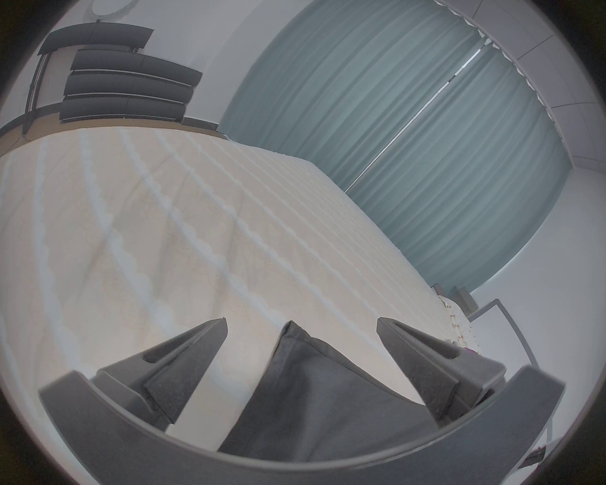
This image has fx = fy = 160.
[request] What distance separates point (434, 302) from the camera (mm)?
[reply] 809 millimeters
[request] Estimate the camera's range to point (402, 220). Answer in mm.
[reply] 1282 millimeters
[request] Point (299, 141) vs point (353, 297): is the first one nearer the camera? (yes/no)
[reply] no
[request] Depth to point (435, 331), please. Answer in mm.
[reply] 481 millimeters
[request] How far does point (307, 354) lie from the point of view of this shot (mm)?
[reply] 141 millimeters
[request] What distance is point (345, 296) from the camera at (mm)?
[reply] 268 millimeters
